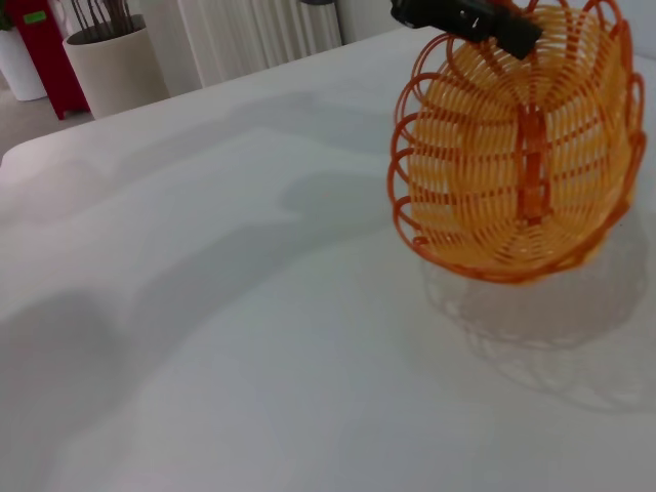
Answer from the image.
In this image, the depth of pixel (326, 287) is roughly 0.38m.
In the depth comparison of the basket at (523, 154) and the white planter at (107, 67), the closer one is the basket.
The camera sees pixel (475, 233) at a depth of 0.34m.
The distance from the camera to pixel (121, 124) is 0.69m.
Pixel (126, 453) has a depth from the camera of 0.30m.
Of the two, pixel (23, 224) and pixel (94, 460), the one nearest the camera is pixel (94, 460).
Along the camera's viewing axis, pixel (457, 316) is 0.34m out.
